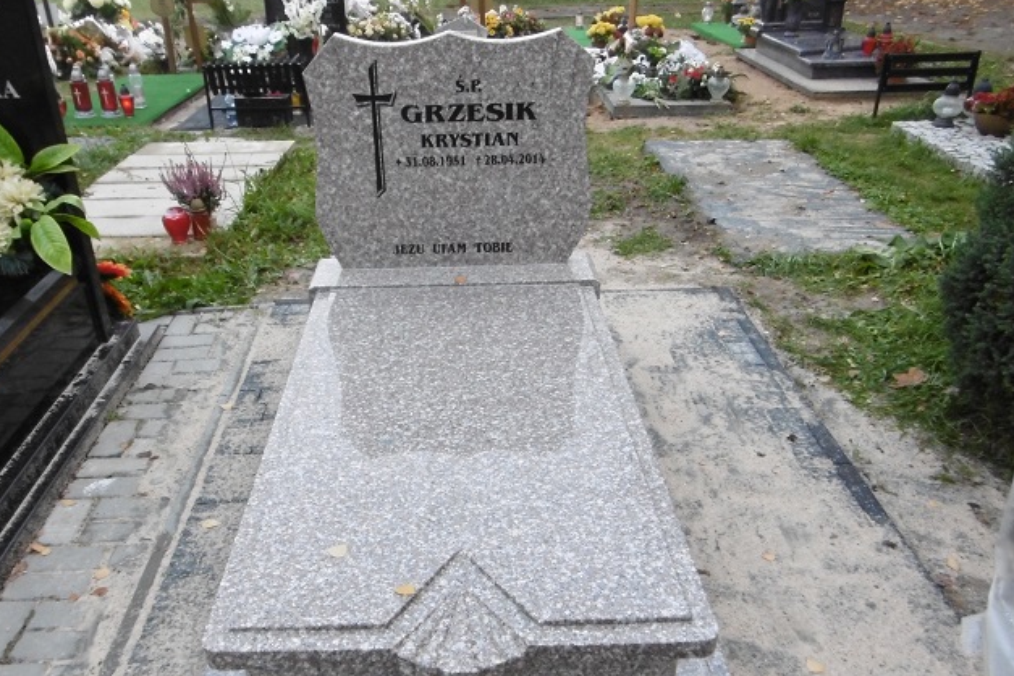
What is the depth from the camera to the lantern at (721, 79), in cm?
616.2
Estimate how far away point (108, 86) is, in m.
6.264
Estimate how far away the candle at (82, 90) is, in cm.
651.9
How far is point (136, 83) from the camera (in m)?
6.743
